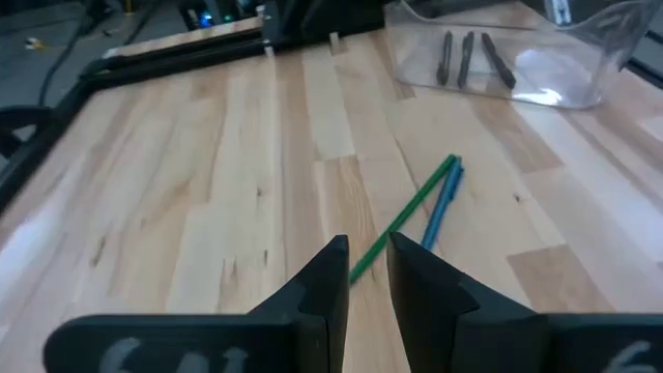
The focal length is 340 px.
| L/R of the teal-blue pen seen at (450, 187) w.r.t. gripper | right |
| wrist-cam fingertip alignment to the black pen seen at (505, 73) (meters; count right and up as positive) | 0.171, 0.051 |
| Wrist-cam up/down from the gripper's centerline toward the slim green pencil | down |
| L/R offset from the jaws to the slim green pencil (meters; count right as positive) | 0.016 |
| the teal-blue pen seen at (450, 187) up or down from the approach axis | down |
